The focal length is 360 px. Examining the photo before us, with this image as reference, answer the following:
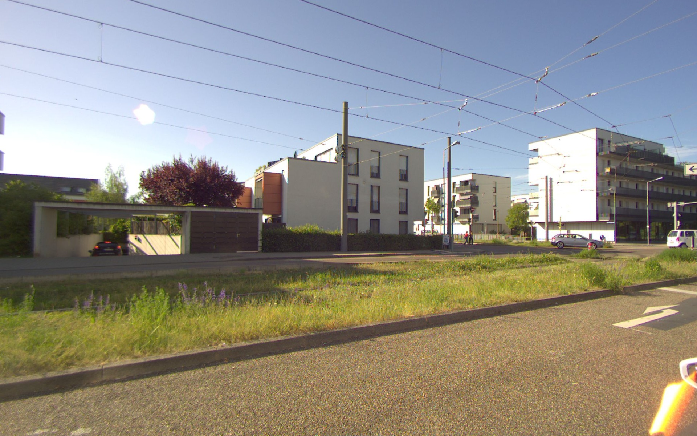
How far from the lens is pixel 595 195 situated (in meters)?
53.2

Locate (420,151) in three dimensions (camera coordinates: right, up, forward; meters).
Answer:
(6.64, 6.32, 34.05)

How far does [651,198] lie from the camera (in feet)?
201

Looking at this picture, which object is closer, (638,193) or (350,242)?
(350,242)

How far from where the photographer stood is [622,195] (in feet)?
186

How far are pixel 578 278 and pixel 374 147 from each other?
24.0 meters

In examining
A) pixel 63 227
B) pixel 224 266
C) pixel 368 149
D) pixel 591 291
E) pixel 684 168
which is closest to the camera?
pixel 591 291

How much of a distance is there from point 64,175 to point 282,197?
182 ft

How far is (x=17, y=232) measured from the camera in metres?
17.4

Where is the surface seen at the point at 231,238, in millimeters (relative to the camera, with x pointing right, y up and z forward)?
(-7122, -1028, 21192)

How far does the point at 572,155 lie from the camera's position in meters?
55.5

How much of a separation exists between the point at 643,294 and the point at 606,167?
177 feet

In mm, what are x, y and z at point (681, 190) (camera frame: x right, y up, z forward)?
(61799, 5483, 66844)

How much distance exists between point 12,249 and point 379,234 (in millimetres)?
20865

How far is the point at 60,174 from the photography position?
199ft

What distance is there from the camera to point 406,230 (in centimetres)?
2851

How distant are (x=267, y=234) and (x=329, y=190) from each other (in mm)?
8146

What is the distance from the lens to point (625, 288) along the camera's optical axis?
8.49m

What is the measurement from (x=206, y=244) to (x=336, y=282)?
43.9 feet

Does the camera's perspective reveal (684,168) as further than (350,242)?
No

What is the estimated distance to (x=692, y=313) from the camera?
243 inches

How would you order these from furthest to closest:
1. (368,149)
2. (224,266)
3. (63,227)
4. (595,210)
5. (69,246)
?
(595,210) > (368,149) > (69,246) > (63,227) > (224,266)

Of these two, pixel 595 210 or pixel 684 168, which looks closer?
pixel 684 168
